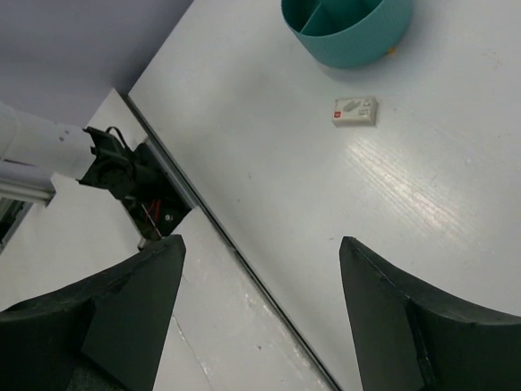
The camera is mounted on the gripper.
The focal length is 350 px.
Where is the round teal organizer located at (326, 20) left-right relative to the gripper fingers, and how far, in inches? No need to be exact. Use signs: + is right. 3
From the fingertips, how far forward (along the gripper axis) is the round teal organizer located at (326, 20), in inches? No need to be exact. 14
